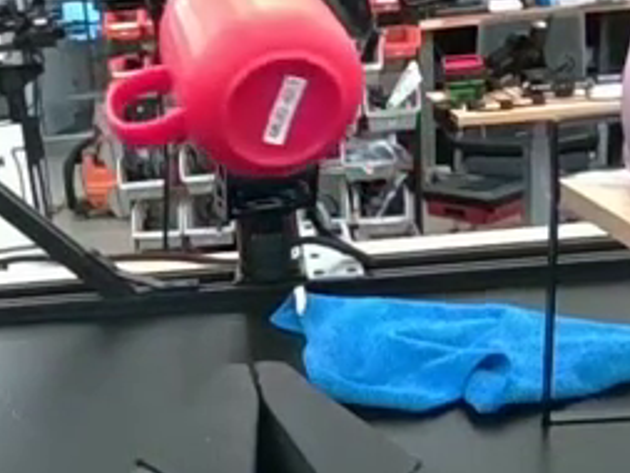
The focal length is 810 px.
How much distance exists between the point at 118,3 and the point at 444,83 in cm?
116.2

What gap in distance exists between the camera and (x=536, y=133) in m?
3.078

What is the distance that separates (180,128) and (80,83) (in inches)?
134.17

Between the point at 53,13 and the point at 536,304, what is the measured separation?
3.237 meters

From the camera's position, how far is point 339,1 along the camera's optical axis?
47.6cm

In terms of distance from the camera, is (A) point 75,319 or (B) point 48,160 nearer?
(A) point 75,319

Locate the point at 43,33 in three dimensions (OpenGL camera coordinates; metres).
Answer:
(-1.189, 0.893, -3.384)

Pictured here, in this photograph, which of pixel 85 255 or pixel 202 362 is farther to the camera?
pixel 85 255

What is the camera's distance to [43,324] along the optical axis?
734mm

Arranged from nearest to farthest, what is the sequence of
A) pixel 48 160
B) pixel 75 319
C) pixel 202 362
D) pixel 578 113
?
pixel 202 362 → pixel 75 319 → pixel 578 113 → pixel 48 160

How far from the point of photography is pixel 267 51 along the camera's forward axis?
0.345 meters

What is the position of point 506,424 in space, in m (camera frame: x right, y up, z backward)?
(0.113, -0.115, -0.516)

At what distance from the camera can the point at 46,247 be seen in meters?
0.736

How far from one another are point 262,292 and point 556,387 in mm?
294

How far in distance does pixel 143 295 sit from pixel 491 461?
0.387 m

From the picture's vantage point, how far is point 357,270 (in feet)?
2.545

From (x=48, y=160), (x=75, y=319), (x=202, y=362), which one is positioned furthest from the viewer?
(x=48, y=160)

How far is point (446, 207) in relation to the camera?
3.304m

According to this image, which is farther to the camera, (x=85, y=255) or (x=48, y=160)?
(x=48, y=160)

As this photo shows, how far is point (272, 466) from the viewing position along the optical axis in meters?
0.083

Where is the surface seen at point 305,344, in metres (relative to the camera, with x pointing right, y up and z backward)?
(-0.011, -0.087, -0.654)

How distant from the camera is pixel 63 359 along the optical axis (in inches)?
25.58

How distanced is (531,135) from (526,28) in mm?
427
